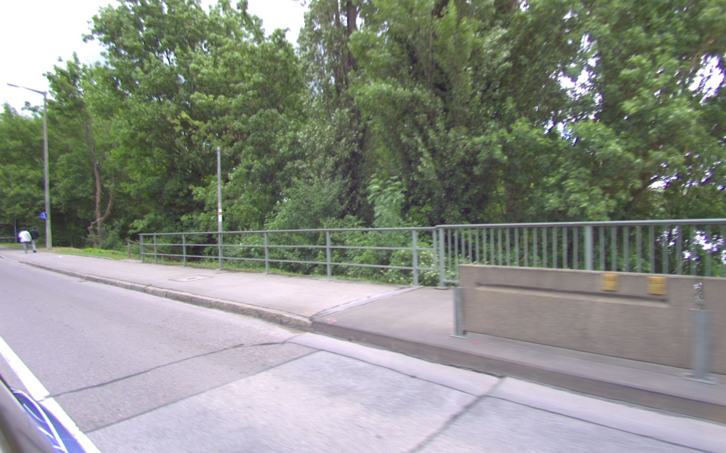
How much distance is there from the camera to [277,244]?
41.9ft

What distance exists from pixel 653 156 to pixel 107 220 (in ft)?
122

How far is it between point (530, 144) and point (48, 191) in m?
37.6

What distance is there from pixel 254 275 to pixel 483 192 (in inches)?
258

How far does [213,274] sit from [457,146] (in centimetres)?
752

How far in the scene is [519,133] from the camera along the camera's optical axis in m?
9.89

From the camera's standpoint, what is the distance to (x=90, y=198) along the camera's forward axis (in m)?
33.2

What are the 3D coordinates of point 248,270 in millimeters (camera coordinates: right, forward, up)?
(-3391, 11626, -1263)

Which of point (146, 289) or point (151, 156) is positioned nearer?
point (146, 289)

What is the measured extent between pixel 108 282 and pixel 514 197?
16.4 meters

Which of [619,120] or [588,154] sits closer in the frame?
[588,154]

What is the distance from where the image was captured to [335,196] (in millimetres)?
12883

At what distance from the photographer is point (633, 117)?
924cm

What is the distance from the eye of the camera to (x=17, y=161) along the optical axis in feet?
108

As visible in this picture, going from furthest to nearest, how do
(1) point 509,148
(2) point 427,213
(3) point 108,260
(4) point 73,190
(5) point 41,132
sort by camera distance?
1. (5) point 41,132
2. (4) point 73,190
3. (3) point 108,260
4. (2) point 427,213
5. (1) point 509,148

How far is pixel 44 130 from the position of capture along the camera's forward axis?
33.2m

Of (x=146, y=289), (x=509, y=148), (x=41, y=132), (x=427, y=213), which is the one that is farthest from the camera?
(x=41, y=132)

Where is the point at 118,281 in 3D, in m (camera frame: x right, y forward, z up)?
(-6.64, 10.67, -1.46)

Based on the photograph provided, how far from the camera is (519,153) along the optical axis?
10628 mm

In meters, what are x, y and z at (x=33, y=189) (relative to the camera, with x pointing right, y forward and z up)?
(-26.09, 31.04, 2.89)

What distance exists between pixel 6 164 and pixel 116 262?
28091 mm

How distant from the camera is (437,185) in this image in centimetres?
1059
